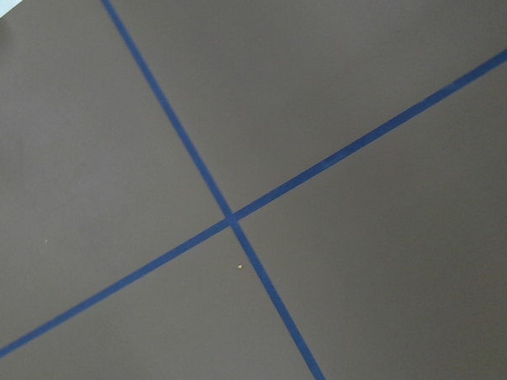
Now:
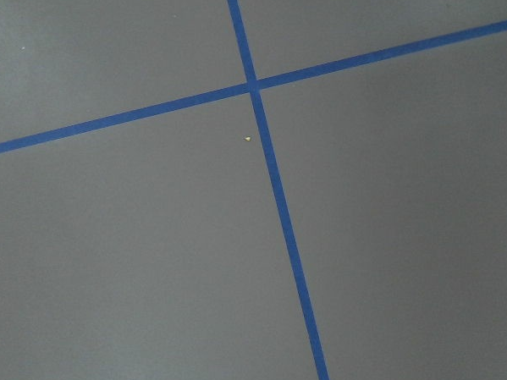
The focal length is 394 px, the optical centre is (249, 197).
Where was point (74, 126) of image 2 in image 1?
[97, 295]
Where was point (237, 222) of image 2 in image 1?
[252, 345]
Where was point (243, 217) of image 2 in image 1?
[256, 339]
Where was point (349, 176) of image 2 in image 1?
[340, 277]
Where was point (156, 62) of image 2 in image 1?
[146, 222]
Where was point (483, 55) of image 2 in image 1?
[431, 128]
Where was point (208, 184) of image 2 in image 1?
[217, 316]
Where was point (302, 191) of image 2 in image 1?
[302, 302]
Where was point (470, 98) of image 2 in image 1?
[432, 172]
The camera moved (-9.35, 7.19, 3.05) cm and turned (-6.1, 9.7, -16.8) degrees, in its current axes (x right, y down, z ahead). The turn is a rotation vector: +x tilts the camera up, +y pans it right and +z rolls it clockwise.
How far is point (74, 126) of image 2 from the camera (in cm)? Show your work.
In image 1: (97, 295)
Lens distortion: small
Corrected for the turn = (97, 295) rotated by (6.1, -9.7, 16.8) degrees = (0, 197)
Shift in x = 0 - 74 = -74 px
Pixels from centre = 0 - 249 = -249 px
Depth = (focal length * move right - pixels from centre * move ahead) / shift = (394 * (-9.35) - (-249) * 3.05) / (-74) = (-3683.9 - (-759.45)) / (-74) = -2924.45 / (-74) = 39.5 cm
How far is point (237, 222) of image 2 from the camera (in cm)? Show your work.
In image 1: (252, 345)
Lens distortion: small
Corrected for the turn = (252, 345) rotated by (6.1, -9.7, 16.8) degrees = (150, 287)
Shift in x = 150 - 237 = -87 px
Pixels from centre = 150 - 249 = -99 px
Depth = (focal length * move right - pixels from centre * move ahead) / shift = (394 * (-9.35) - (-99) * 3.05) / (-87) = (-3683.9 - (-301.95)) / (-87) = -3381.95 / (-87) = 38.9 cm
